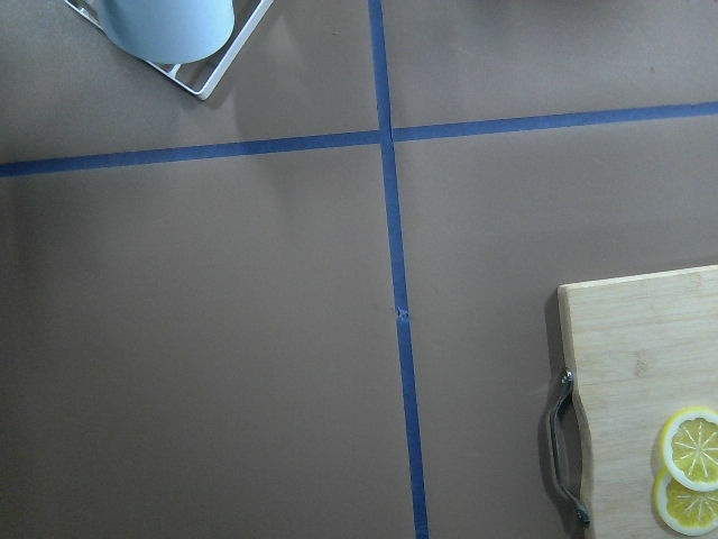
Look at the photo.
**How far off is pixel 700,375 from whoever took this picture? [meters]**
0.378 m

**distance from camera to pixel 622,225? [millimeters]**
392 mm

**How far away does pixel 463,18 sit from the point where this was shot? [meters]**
0.387 m

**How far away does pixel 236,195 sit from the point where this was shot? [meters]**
0.386 m

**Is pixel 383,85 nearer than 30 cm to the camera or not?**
no

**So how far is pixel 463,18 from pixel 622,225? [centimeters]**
19.4 cm

